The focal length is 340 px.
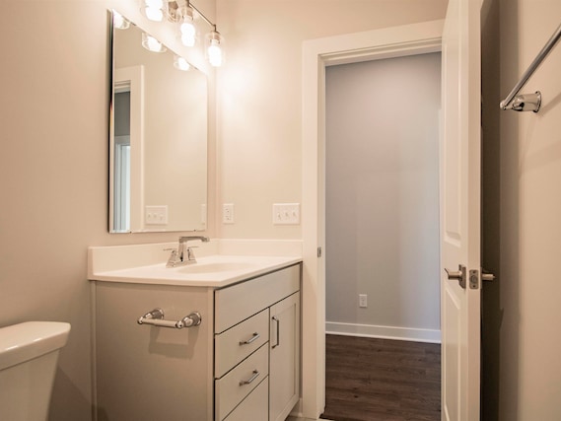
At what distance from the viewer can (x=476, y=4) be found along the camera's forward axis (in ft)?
3.30

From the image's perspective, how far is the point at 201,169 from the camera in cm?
199

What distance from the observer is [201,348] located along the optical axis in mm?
1128

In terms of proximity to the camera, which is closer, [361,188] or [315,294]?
[315,294]

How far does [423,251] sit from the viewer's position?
3.01 m

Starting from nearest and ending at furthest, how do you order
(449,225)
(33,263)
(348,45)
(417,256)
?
(33,263)
(449,225)
(348,45)
(417,256)

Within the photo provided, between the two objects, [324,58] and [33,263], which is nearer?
[33,263]

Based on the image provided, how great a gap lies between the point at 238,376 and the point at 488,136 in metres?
1.29

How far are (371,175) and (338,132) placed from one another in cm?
53

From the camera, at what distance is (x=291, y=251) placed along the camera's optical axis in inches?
76.0

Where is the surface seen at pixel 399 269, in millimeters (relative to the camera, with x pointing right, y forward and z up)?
(1098, 3073, -543)

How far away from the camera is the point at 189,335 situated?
45.0 inches

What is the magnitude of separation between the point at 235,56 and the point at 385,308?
2.46 m

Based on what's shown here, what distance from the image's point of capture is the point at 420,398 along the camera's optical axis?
2.04m

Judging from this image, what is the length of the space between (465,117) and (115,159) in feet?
4.29

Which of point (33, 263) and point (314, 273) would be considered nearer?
point (33, 263)

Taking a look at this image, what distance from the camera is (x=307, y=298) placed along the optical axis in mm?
1885

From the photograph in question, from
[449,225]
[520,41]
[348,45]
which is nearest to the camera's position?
[520,41]

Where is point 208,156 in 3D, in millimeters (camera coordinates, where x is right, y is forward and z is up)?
(-433, 2063, 328)

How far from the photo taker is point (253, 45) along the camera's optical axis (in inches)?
80.9

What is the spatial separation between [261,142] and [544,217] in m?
1.50

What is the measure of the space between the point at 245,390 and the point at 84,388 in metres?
0.59

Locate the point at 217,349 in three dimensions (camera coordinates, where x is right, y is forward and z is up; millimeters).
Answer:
(-207, 1125, -459)
